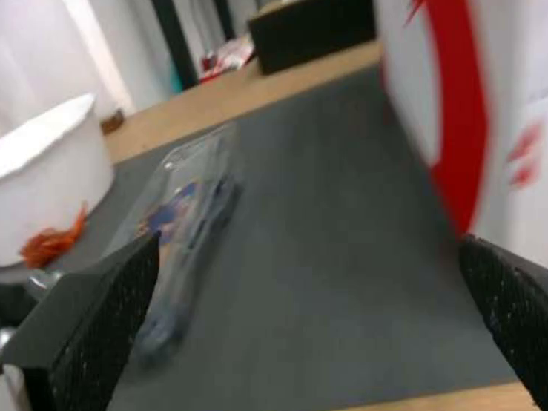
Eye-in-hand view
[request] Say the depth of the spot at (x=158, y=402). (Unit: cm)
[reply] 23.9
[request] distance camera the spot at (x=456, y=71)
(Unit: cm)
[reply] 17.3
[request] Is the spot at (x=208, y=210) in excess of 20 cm from the lens? Write 1 for yes and 0 for no.
[reply] 1
[request] depth from camera for the spot at (x=70, y=228)
(Unit: cm)
[reply] 46.4
